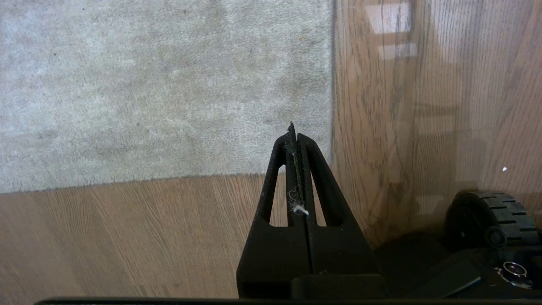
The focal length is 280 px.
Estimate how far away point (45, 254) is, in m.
0.618
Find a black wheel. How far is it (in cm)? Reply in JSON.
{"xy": [484, 213], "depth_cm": 42.8}
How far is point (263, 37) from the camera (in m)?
0.406
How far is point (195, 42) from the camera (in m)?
0.414
